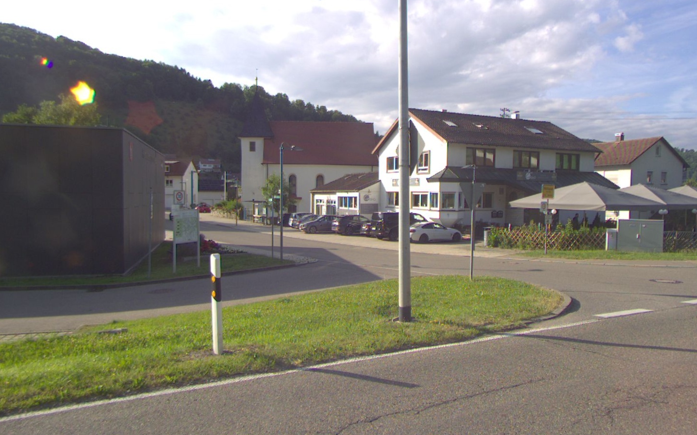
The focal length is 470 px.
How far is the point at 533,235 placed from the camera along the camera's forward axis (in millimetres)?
26500

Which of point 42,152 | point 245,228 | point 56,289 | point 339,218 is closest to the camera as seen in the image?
point 56,289

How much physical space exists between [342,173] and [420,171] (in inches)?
737

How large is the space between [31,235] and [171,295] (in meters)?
8.39

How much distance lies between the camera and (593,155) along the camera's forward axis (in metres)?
51.9

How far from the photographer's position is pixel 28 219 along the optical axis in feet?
58.1

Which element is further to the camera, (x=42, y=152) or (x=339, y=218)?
(x=339, y=218)

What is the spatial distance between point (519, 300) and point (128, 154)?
1756cm

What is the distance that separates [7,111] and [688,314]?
73285mm

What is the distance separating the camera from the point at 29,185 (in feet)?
57.7

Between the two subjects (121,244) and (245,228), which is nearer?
(121,244)

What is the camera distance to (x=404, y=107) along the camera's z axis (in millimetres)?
6942

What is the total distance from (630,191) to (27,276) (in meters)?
30.5

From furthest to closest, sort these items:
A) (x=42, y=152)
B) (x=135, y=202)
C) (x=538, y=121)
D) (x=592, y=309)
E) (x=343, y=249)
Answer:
(x=538, y=121)
(x=343, y=249)
(x=135, y=202)
(x=42, y=152)
(x=592, y=309)

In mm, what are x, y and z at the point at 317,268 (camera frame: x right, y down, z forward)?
(-1146, 1799, 17209)

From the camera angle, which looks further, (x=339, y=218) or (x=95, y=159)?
(x=339, y=218)

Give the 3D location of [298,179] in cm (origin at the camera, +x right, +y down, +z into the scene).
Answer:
(-723, -527, 6709)

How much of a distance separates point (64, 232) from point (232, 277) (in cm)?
752

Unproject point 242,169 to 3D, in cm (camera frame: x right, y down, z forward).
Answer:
(-1573, -685, 6895)

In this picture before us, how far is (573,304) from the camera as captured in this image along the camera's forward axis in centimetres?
866

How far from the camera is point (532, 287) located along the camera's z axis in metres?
10.4

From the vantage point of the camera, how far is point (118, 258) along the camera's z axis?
61.1 ft

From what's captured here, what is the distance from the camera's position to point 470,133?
37.2 meters
